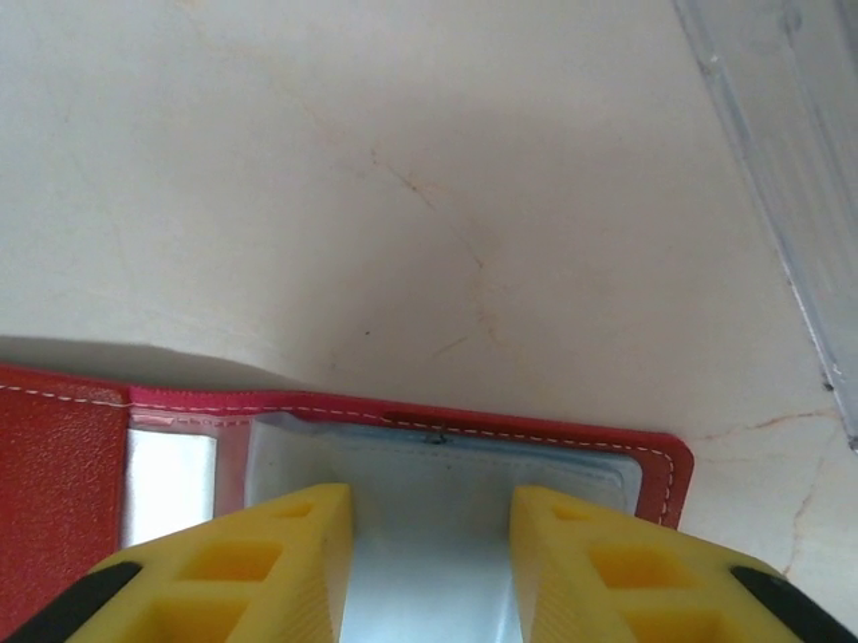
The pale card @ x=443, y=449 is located 0.4 inches from the end effector's fingertips.
